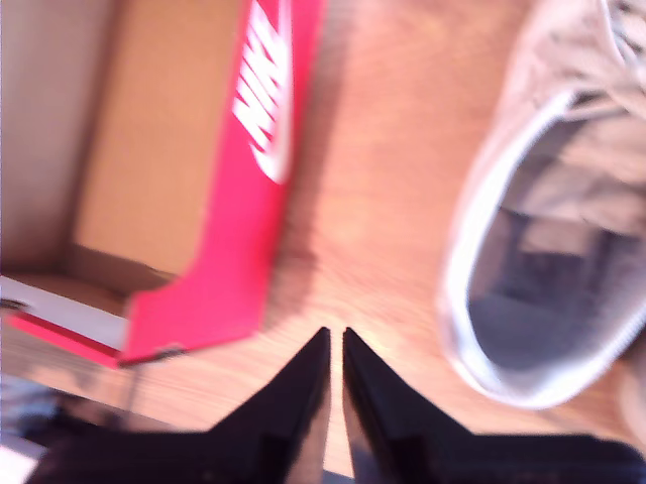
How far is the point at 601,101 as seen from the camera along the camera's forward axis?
177mm

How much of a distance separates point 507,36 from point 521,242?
0.124m

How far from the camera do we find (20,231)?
0.363m

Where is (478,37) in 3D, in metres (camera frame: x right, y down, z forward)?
(0.092, -0.125, 0.282)

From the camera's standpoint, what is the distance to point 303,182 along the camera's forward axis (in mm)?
320

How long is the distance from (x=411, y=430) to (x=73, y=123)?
1.331 feet

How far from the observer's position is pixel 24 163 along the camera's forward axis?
1.175 ft

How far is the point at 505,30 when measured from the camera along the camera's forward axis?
0.276 meters

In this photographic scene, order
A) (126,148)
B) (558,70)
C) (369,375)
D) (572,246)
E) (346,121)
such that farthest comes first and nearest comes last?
1. (126,148)
2. (346,121)
3. (572,246)
4. (558,70)
5. (369,375)

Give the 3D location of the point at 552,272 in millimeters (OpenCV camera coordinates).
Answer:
(120, 16, 247)

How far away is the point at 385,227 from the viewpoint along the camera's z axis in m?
0.293

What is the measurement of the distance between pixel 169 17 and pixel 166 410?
32.0 centimetres

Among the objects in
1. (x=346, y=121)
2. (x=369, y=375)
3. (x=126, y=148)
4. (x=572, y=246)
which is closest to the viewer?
(x=369, y=375)

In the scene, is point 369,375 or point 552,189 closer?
point 369,375

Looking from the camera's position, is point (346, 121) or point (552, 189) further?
point (346, 121)

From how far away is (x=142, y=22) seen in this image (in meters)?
0.399

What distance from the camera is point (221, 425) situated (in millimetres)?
80

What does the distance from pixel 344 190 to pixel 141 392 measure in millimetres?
225

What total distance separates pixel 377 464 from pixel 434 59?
267mm

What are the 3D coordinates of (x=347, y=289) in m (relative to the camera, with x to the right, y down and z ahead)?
(0.012, 0.031, 0.299)

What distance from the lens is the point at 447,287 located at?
19.9 centimetres

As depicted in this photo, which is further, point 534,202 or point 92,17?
point 92,17

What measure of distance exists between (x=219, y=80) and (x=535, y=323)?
0.925ft
